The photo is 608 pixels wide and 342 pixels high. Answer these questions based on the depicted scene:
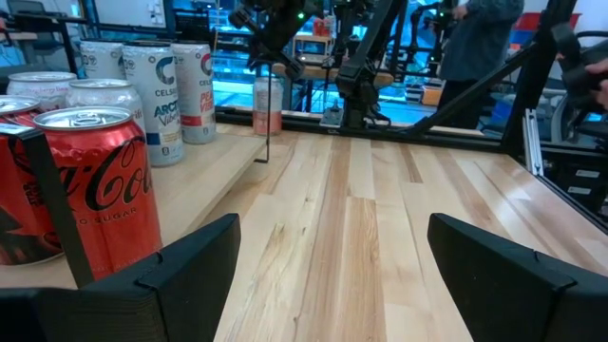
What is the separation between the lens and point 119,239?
0.219 meters

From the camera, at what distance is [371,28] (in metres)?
0.685

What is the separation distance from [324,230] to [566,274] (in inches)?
13.29

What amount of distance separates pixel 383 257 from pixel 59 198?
30.3 centimetres

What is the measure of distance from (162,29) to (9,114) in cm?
450.9

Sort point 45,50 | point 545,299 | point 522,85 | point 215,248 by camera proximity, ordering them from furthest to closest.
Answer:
point 45,50, point 522,85, point 215,248, point 545,299

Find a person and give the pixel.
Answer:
(484, 38)

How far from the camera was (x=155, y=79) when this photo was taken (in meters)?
0.374

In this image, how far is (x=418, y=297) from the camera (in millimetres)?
301

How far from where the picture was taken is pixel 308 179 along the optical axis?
0.528 m

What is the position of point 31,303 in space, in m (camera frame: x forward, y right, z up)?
(0.035, -0.032, -0.015)

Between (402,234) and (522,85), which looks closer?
(402,234)

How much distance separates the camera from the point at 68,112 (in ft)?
0.693

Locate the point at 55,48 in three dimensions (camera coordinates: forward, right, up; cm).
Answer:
(349.7, -288.6, 143.9)

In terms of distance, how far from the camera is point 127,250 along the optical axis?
227 mm

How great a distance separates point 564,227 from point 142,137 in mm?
557

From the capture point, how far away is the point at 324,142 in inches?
27.86

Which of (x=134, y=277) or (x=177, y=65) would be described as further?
(x=177, y=65)
